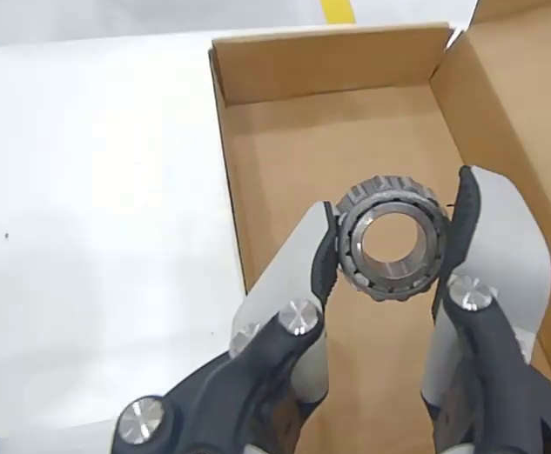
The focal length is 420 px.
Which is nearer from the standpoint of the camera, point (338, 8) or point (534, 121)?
point (534, 121)

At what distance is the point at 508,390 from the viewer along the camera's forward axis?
64 millimetres

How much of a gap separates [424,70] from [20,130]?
35.8 centimetres

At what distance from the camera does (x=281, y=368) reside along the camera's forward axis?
0.275ft

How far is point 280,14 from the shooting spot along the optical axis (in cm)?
129.4

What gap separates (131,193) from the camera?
0.36 meters

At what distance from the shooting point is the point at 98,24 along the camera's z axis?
127.3 centimetres

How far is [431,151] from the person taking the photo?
357mm

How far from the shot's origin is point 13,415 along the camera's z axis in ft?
0.98

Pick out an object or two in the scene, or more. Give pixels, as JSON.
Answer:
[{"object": "roller bearing", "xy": [393, 263]}]

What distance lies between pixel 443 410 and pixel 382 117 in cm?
32.7

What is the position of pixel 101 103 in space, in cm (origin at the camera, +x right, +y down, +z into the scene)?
(-15.3, -10.9, 39.8)

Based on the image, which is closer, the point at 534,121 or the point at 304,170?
the point at 534,121

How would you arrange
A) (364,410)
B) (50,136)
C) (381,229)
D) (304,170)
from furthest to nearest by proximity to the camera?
(50,136)
(304,170)
(381,229)
(364,410)

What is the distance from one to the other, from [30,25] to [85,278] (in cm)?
125.2

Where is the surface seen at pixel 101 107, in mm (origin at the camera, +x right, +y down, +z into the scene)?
(-152, -105, 397)

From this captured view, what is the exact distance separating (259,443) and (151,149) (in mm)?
333

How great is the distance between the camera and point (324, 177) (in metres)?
0.35
